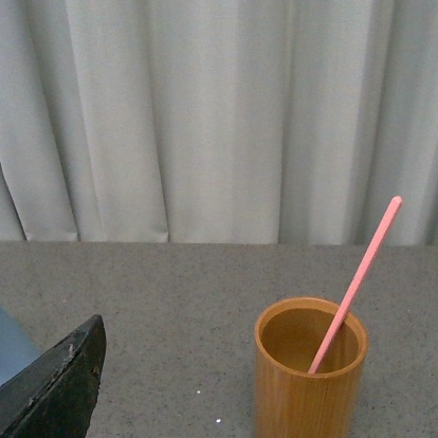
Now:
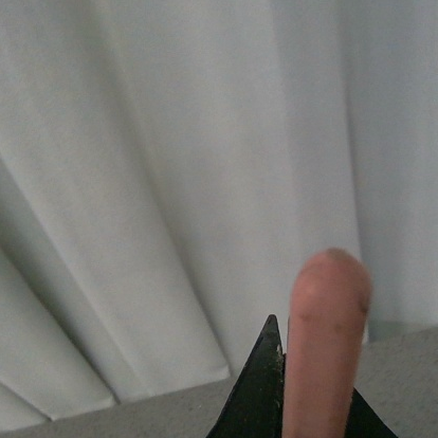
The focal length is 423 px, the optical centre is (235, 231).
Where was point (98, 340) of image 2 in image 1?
[82, 177]
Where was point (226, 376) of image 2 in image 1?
[165, 240]
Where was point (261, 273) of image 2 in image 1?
[207, 152]
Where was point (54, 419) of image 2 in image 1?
[28, 239]
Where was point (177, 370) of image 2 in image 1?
[129, 220]
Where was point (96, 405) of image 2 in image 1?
[63, 236]
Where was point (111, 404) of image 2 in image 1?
[74, 239]
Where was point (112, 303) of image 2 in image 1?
[101, 134]
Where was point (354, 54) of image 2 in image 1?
[295, 11]
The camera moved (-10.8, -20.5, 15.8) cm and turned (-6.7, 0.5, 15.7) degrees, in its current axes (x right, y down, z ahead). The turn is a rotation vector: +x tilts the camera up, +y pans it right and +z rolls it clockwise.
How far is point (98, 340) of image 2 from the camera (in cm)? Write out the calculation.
Same point in image 1: (82, 177)
Lens distortion: small
With the camera's turn undone = (82, 177) rotated by (6.7, -0.5, -15.7) degrees = (59, 171)
Disparity in y = 171 − 340 = -169 px
Pixels from centre = 171 − 231 = -60 px
Depth = (focal length × move down − pixels from centre × move ahead) / disparity = (423 × (-20.5) − (-60) × 15.8) / (-169) = (-8671.5 − (-948)) / (-169) = -7723.5 / (-169) = 45.7 cm
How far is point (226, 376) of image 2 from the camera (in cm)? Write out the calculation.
Same point in image 1: (165, 240)
Lens distortion: small
With the camera's turn undone = (165, 240) rotated by (6.7, -0.5, -15.7) degrees = (159, 210)
Disparity in y = 210 − 376 = -166 px
Pixels from centre = 210 − 231 = -21 px
Depth = (focal length × move down − pixels from centre × move ahead) / disparity = (423 × (-20.5) − (-21) × 15.8) / (-166) = (-8671.5 − (-331.8)) / (-166) = -8339.7 / (-166) = 50.2 cm
